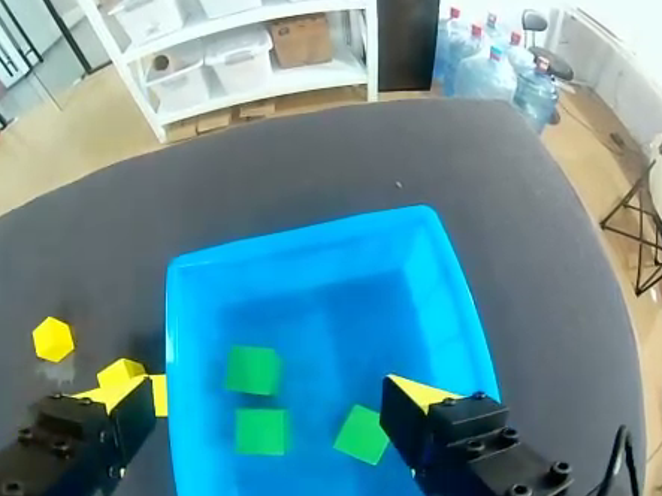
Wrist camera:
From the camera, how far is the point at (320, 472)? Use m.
I'd say 0.171 m.
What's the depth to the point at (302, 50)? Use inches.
Roughly 51.6 in from the viewpoint.
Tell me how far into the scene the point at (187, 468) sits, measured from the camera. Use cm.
It's about 12.4 cm away.
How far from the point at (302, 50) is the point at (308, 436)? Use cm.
About 156.7 cm, straight-line.
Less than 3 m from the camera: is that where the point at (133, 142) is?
yes
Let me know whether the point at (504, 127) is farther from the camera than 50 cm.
no
